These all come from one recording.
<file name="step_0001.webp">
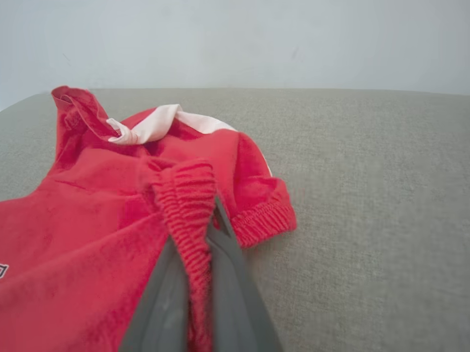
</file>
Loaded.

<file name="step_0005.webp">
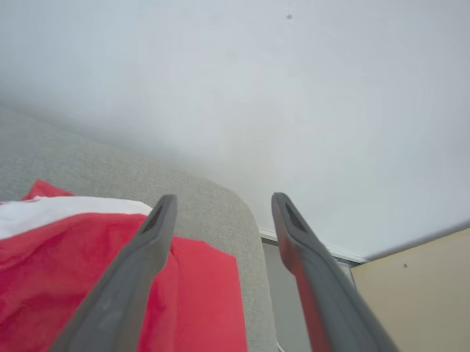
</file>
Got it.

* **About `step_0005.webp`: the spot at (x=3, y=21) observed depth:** 29.1 centimetres
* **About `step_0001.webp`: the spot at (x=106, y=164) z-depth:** 18.1 centimetres
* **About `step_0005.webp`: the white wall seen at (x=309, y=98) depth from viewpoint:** 39.6 centimetres
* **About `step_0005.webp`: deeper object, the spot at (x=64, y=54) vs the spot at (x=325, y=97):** the spot at (x=325, y=97)
